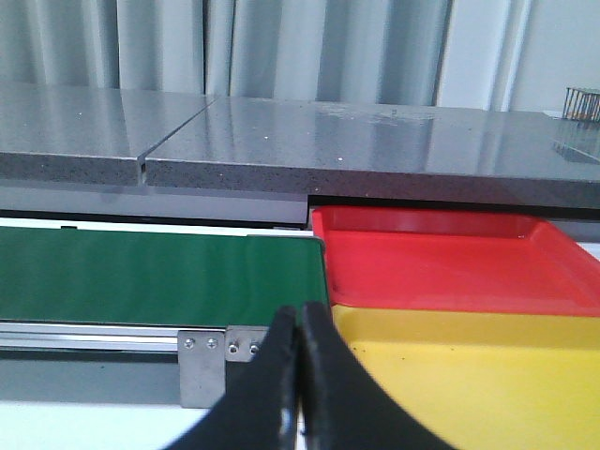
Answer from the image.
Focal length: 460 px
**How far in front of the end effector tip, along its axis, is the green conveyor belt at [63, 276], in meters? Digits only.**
0.237

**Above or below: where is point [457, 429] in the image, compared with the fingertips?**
below

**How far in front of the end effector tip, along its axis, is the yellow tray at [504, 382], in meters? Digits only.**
0.213

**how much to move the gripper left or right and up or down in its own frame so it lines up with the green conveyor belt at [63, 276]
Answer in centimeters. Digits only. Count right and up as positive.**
(-19.5, -10.9)

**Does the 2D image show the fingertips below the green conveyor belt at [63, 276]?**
yes

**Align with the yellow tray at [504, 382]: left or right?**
right

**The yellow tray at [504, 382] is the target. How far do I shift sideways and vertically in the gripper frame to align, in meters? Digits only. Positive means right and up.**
(0.166, -0.192)

